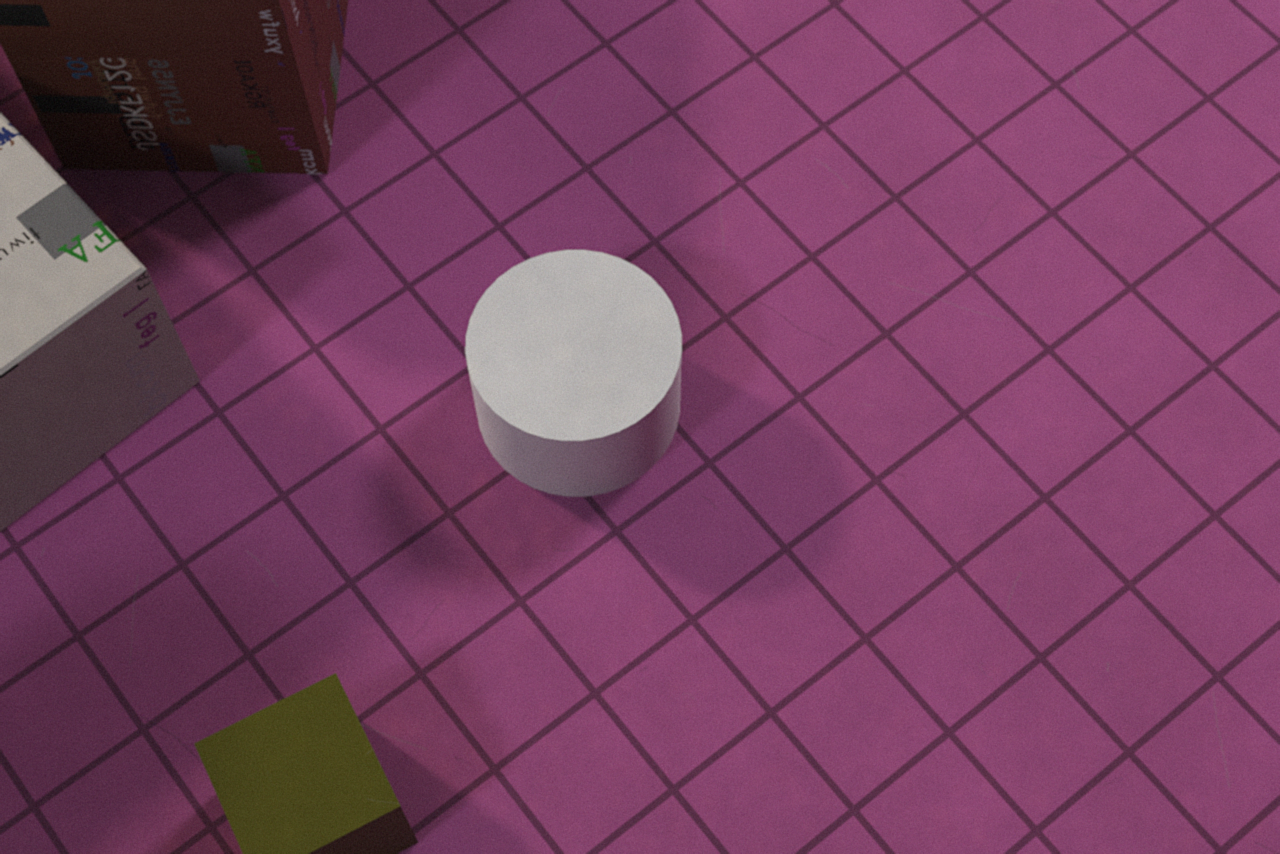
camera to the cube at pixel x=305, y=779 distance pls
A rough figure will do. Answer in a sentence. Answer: In this image, the depth of the cube at pixel x=305, y=779 is roughly 0.36 m.
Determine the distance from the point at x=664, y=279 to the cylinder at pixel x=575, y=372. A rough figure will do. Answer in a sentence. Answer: The distance of the point at x=664, y=279 from the cylinder at pixel x=575, y=372 is about 0.05 m.
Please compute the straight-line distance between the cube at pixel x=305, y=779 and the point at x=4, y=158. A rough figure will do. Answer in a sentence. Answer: The actual distance between the cube at pixel x=305, y=779 and the point at x=4, y=158 is close to 0.15 m.
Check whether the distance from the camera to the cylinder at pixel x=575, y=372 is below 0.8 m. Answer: Yes
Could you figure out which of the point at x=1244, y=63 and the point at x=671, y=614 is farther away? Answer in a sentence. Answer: Measured from the camera, the farther of the point at x=1244, y=63 and the point at x=671, y=614 is the point at x=1244, y=63.
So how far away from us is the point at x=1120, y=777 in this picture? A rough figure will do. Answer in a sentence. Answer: From where the picture was taken, the point at x=1120, y=777 is about 0.39 m away.
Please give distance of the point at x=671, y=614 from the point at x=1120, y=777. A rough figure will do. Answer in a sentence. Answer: Between the point at x=671, y=614 and the point at x=1120, y=777, the distance is 0.10 m.
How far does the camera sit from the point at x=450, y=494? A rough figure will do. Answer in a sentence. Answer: The distance from the camera to the point at x=450, y=494 is 0.42 m.
